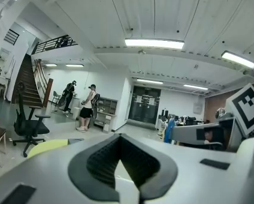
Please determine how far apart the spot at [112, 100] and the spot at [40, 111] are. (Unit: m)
2.5
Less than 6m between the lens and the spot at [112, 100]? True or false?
true
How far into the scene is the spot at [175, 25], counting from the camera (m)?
1.3
